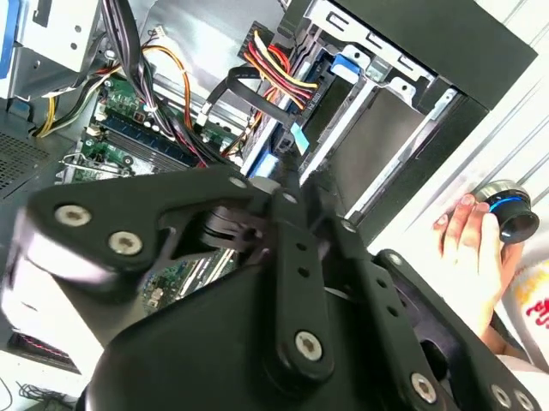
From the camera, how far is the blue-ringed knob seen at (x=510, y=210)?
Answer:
From where the picture was taken, the blue-ringed knob seen at (x=510, y=210) is about 387 mm away.
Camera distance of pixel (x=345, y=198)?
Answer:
Seen from the camera, pixel (x=345, y=198) lies at a depth of 309 mm.
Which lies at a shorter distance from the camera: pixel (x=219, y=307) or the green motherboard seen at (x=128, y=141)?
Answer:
Looking at pixel (x=219, y=307) and the green motherboard seen at (x=128, y=141), the camera sits closer to pixel (x=219, y=307).
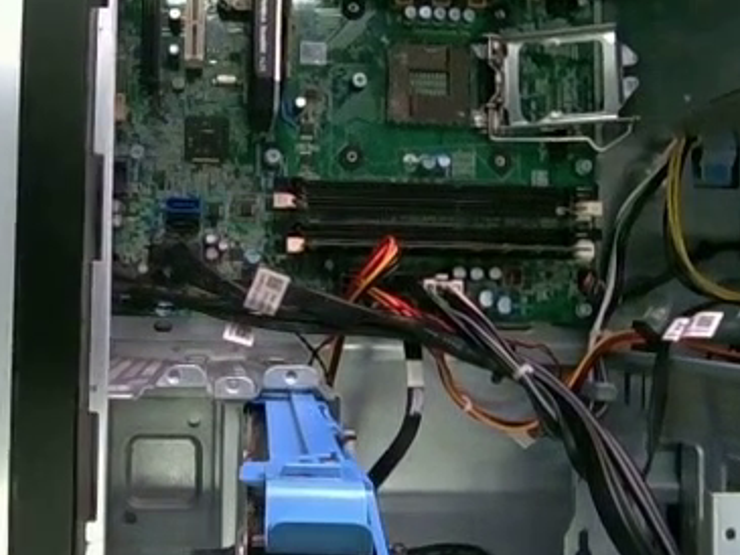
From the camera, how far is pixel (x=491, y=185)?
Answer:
From where the picture was taken, pixel (x=491, y=185) is about 409 mm away.
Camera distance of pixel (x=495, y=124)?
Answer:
Seen from the camera, pixel (x=495, y=124) lies at a depth of 410 mm.
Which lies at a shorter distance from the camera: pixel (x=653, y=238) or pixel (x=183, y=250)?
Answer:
Looking at pixel (x=653, y=238) and pixel (x=183, y=250), the camera sits closer to pixel (x=183, y=250).
